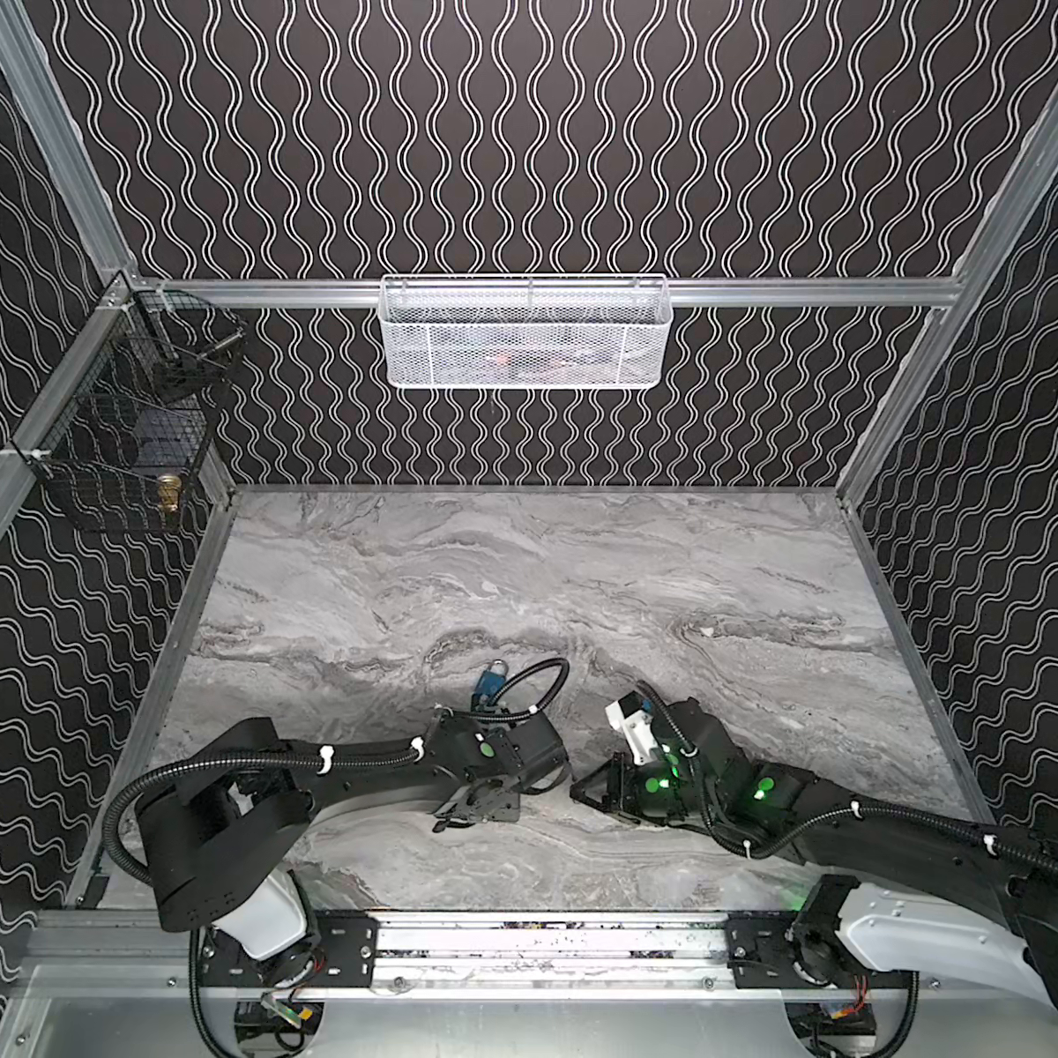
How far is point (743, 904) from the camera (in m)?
0.80
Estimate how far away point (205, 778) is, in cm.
48.4
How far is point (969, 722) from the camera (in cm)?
93.8
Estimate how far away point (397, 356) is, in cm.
89.5
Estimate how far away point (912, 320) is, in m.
0.99
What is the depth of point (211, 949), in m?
0.76
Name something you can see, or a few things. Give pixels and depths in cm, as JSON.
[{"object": "aluminium back horizontal rail", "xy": [936, 289], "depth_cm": 93.6}, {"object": "aluminium base rail", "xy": [360, 955], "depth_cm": 75.2}, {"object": "brass padlock in basket", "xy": [169, 484], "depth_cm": 82.8}]
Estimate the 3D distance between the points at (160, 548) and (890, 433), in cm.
123.1
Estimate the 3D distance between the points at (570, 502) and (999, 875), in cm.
84.0
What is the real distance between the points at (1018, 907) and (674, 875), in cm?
42.3
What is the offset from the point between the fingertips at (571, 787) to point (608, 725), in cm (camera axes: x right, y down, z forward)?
4.3, -8.0, -1.3
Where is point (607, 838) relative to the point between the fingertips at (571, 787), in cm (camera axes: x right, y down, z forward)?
5.0, 7.7, 3.2
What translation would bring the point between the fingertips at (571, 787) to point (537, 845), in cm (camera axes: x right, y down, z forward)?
-4.1, 8.4, 2.8
